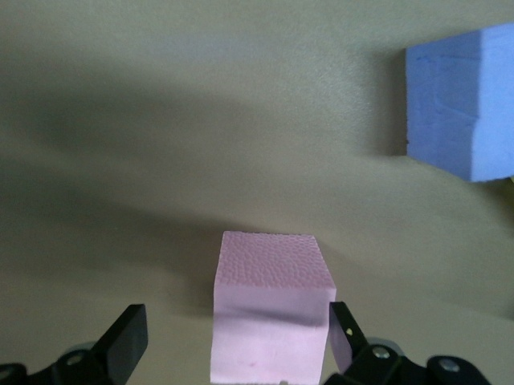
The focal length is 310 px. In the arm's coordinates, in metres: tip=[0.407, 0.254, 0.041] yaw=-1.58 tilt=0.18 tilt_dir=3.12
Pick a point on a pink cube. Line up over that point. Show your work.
Pink cube: at (269, 308)
Where the gripper would land: (238, 306)
Gap right in the image ≈ 0.016 m
Gap up in the image ≈ 0.008 m
Image right, in the arm's axes = (cos(yaw), sin(yaw)) = (cos(-1.58), sin(-1.58)) = (-0.009, -1.000)
Image up, in the arm's axes = (-sin(yaw), cos(yaw)) = (1.000, -0.009)
Move = gap right * image right + gap up * image up = 0.016 * (-0.009, -1.000) + 0.008 * (1.000, -0.009) = (0.008, -0.016) m
Target = tip + move = (0.407, 0.254) + (0.008, -0.016) = (0.415, 0.238) m
Length of the move = sqrt(0.008^2 + (-0.016)^2) = 0.018 m
Lined up before the move (within 0.02 m)? 0.018 < 0.02, so yes
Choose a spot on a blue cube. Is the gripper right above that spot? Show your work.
Blue cube: at (462, 105)
Where the gripper would land: (238, 306)
Gap right in the image ≈ 0.100 m
Gap up in the image ≈ 0.102 m
Image right, in the arm's axes = (cos(yaw), sin(yaw)) = (cos(-1.58), sin(-1.58)) = (-0.009, -1.000)
Image up, in the arm's axes = (-sin(yaw), cos(yaw)) = (1.000, -0.009)
Move = gap right * image right + gap up * image up = 0.100 * (-0.009, -1.000) + 0.102 * (1.000, -0.009) = (0.101, -0.101) m
Target = tip + move = (0.407, 0.254) + (0.101, -0.101) = (0.508, 0.153) m
Length of the move = sqrt(0.101^2 + (-0.101)^2) = 0.143 m
Lined up (within 0.02 m)? 0.143 >= 0.02, so no
